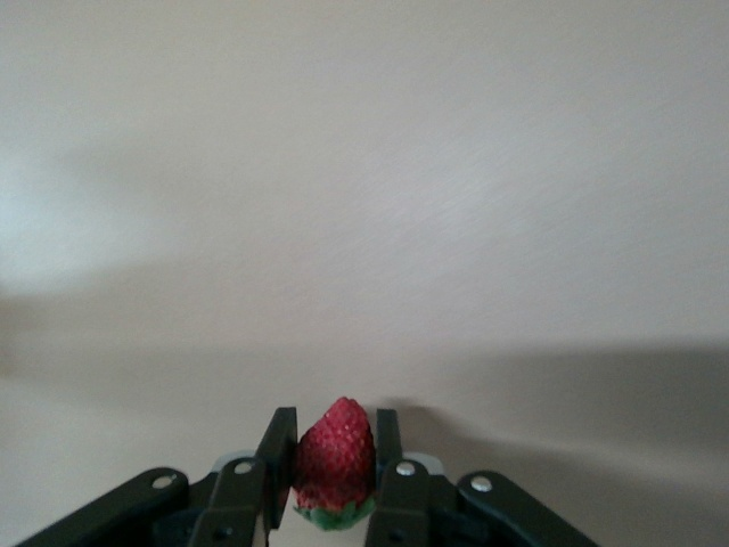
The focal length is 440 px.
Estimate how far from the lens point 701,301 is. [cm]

Approx. 13.9 centimeters.

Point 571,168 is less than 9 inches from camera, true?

Yes.

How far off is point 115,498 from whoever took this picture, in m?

Approx. 0.104 meters.

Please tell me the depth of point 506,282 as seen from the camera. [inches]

Approx. 6.4 inches.

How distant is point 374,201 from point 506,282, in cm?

Approx. 6.3 centimeters.

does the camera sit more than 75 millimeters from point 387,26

Yes.

